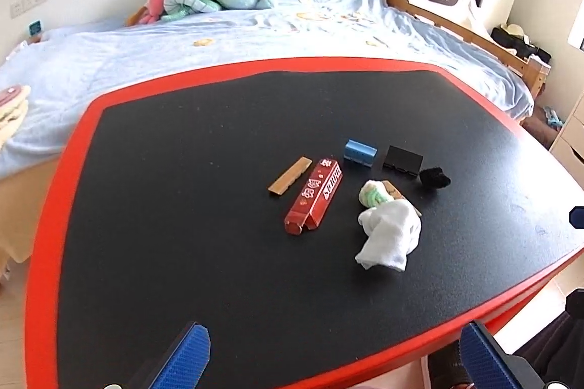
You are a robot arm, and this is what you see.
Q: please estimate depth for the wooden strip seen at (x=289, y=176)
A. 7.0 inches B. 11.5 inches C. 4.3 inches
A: B. 11.5 inches
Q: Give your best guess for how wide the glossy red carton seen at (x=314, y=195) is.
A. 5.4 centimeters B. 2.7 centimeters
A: B. 2.7 centimeters
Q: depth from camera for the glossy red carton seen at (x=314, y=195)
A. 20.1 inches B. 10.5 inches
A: B. 10.5 inches
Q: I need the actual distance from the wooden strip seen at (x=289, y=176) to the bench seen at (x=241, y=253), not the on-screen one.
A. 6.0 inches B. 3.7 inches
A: B. 3.7 inches
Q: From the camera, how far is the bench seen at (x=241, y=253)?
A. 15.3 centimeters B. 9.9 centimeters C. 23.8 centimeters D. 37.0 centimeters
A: C. 23.8 centimeters
